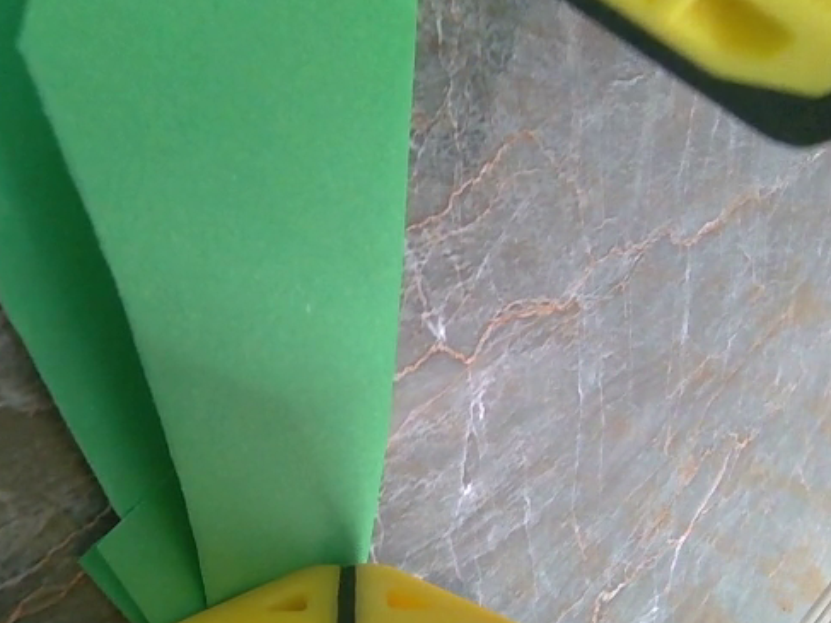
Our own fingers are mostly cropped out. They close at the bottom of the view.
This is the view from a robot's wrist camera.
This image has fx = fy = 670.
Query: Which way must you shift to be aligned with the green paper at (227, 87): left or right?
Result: Looks like left.
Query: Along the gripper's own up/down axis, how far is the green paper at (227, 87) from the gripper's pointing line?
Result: I'd say 0.067 m up.
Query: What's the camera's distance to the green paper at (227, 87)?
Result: 0.059 m or so.
